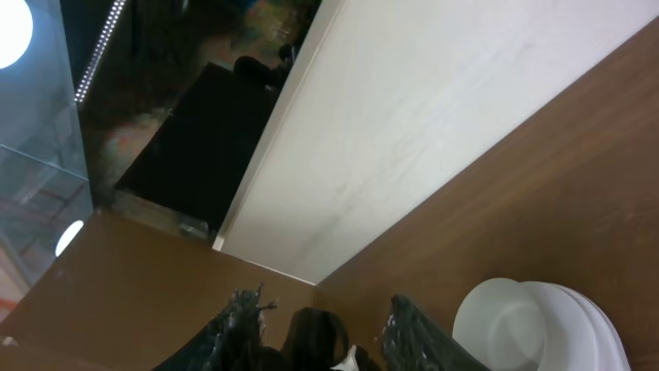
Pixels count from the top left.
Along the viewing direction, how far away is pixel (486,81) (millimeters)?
534
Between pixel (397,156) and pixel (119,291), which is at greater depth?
pixel (119,291)
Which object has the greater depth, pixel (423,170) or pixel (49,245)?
pixel (49,245)
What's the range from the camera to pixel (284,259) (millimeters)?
1090
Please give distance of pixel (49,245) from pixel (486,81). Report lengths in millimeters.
3341
